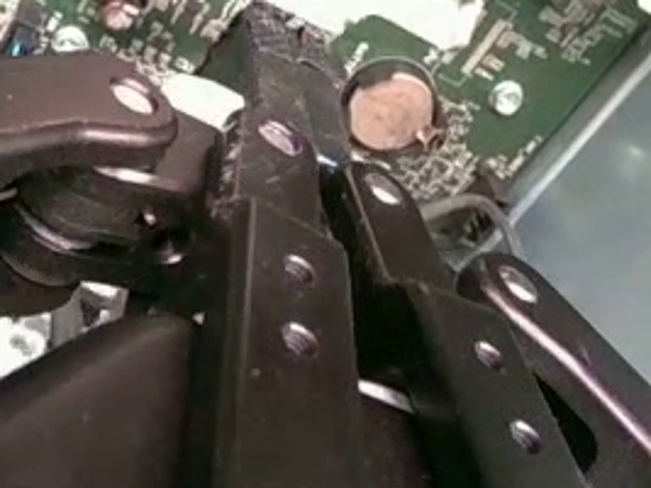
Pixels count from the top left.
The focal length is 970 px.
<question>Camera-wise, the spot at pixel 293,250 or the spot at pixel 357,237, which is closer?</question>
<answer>The spot at pixel 293,250, I think.</answer>
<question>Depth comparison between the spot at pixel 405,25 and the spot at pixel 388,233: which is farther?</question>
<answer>The spot at pixel 405,25, it's more distant.</answer>
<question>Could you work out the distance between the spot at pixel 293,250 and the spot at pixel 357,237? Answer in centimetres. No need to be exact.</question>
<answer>2 centimeters or so.</answer>
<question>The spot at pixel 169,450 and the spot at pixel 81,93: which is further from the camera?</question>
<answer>I think the spot at pixel 81,93.</answer>
